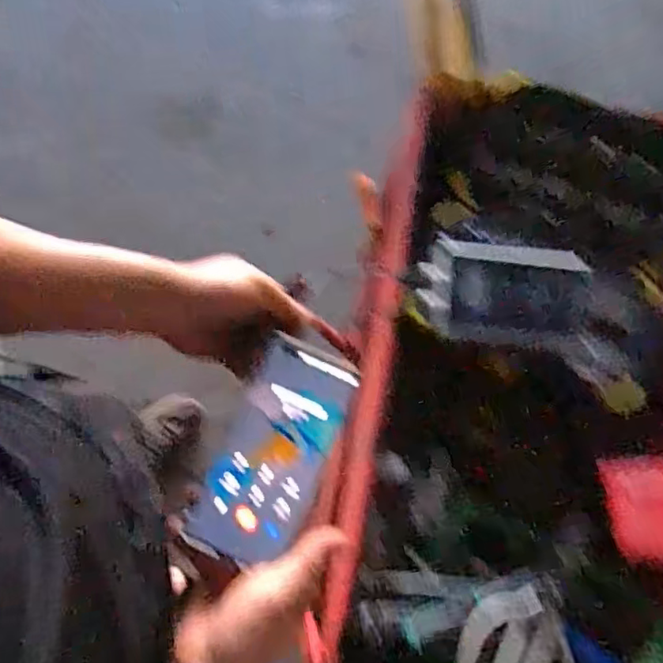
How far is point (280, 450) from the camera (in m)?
0.440
